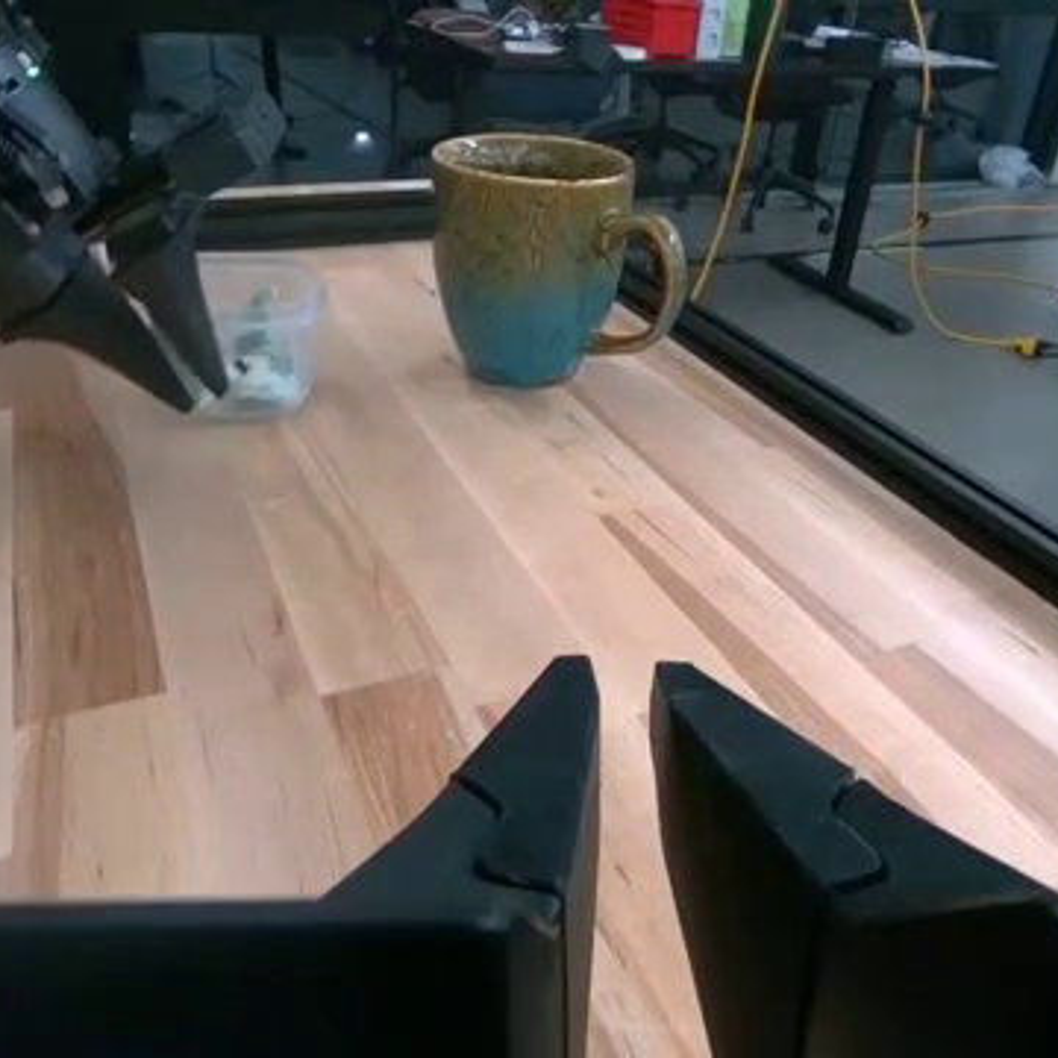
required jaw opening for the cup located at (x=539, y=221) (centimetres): 12
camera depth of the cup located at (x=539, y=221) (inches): 18
